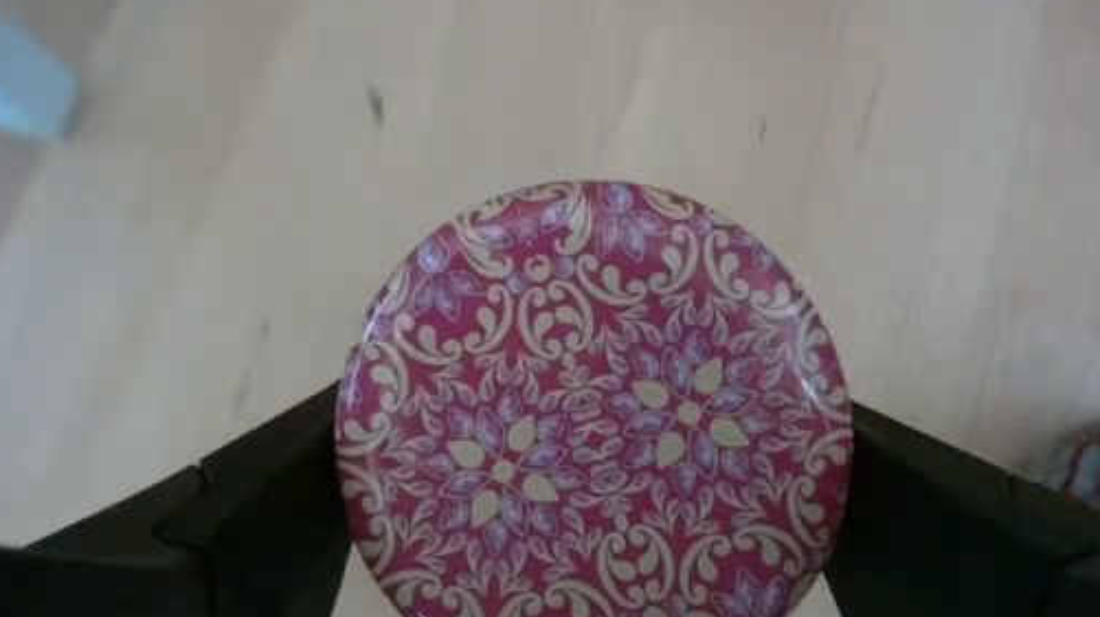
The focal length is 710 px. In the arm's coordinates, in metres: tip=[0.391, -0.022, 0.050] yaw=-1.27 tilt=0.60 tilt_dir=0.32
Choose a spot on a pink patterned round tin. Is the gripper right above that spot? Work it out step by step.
Pink patterned round tin: at (598, 438)
Spot straight below the gripper: (575, 413)
Offset right in the picture ≈ 0.000 m
Offset up in the picture ≈ -0.005 m
Picture right, in the arm's axes = (cos(yaw), sin(yaw)) = (cos(-1.27), sin(-1.27)) = (0.296, -0.955)
Picture up, in the arm's axes = (-sin(yaw), cos(yaw)) = (0.955, 0.296)
Move = offset right × picture right + offset up × picture up = 0.000 × (0.296, -0.955) + (-0.005) × (0.955, 0.296) = (-0.005, -0.001) m
Goal = tip + move = (0.391, -0.022) + (-0.005, -0.001) = (0.386, -0.023) m
Distance to move = √((-0.005)² + (-0.001)²) = 0.005 m
Lined up (within 0.02 m)? 0.005 < 0.02, so yes
